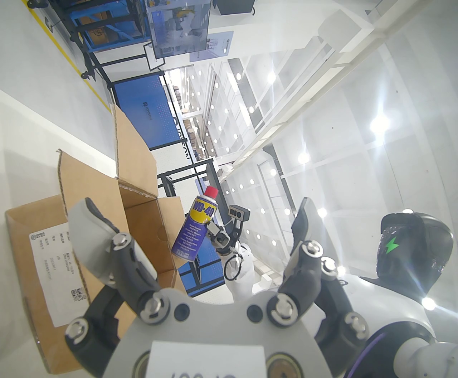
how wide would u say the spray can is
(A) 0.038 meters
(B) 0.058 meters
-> B
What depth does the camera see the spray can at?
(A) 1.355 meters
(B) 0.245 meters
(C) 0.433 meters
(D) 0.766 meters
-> C
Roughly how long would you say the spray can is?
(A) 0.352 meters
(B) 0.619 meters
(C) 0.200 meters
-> C
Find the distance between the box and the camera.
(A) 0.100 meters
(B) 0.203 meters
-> B
